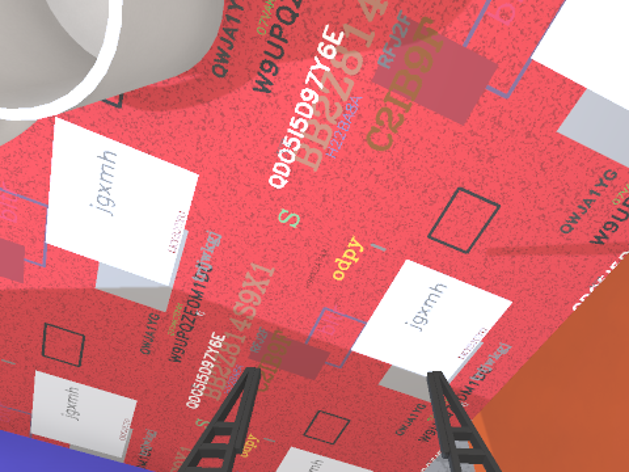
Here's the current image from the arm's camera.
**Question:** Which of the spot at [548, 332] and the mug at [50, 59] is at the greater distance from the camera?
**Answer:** spot at [548, 332]

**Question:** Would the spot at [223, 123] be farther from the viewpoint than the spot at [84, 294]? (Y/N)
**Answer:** N

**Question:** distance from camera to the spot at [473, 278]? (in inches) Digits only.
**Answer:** 8.2

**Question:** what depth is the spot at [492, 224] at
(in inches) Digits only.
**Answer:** 7.6

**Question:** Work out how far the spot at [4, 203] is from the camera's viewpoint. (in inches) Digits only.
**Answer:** 8.5

